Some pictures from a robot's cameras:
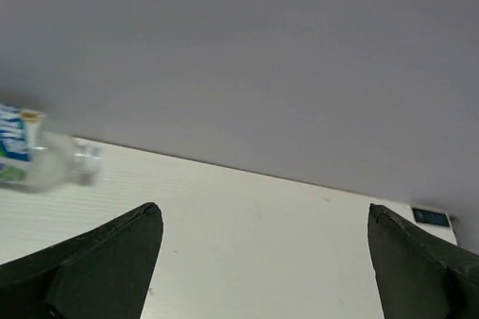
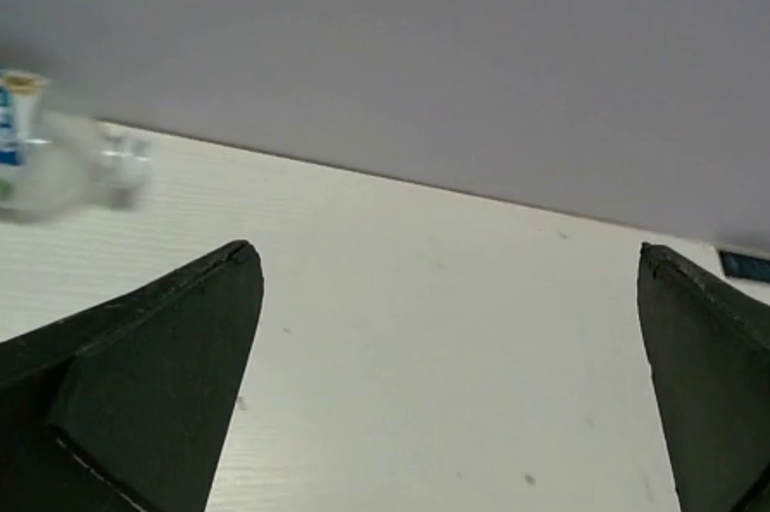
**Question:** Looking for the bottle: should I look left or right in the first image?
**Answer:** left

